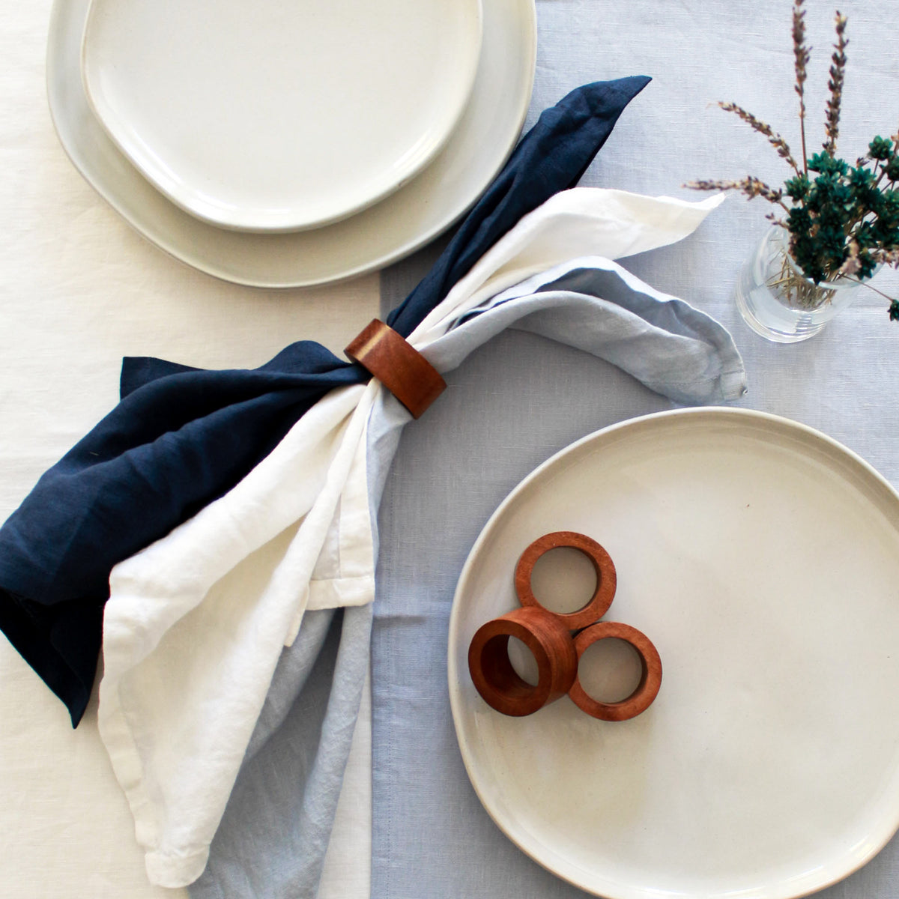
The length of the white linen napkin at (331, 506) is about 41.3 cm.
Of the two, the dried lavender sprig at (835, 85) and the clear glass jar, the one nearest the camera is the dried lavender sprig.
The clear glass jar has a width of 5.3 cm.
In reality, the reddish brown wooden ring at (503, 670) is 5.2 cm wide.
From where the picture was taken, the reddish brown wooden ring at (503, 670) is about 58.2 cm away.
